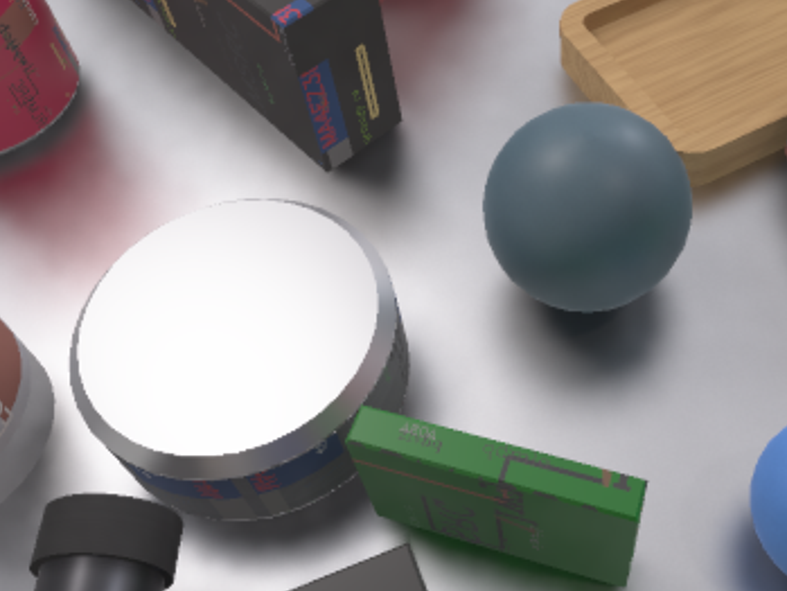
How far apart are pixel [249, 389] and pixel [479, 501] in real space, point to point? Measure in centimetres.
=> 6.2 centimetres
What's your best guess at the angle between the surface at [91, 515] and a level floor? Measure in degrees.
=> 7 deg
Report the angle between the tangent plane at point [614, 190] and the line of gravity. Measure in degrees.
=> 56 deg
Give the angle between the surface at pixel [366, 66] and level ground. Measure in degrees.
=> 90 deg
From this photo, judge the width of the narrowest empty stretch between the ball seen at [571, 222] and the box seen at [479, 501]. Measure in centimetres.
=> 5.2 centimetres
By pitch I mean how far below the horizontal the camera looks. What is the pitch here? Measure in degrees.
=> 55 deg
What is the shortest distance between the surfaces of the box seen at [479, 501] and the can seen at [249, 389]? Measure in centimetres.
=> 0.7 centimetres
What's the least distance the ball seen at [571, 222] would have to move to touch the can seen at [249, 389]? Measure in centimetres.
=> 2.9 centimetres
